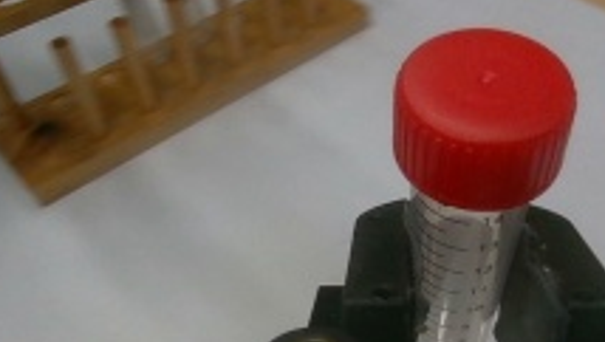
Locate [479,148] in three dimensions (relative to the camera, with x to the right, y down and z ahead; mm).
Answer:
(17, -2, 59)

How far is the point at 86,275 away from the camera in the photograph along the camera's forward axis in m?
0.31

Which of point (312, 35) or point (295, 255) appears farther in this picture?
point (312, 35)

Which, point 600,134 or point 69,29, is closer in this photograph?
point 600,134

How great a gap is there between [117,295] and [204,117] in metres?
0.13

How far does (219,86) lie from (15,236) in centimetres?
13.5

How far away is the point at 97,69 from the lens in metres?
0.40

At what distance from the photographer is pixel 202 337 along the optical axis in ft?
0.91

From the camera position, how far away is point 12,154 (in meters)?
0.35

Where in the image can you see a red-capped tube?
[476,224]

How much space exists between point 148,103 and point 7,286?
4.72 inches

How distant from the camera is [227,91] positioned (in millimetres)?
384

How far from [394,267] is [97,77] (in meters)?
0.35

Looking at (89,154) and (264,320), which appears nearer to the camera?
(264,320)

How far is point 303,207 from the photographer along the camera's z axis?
32.6cm

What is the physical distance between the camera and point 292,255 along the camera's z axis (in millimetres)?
305

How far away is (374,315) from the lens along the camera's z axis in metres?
0.07

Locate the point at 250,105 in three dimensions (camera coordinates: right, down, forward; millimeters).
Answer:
(-30, -39, 389)
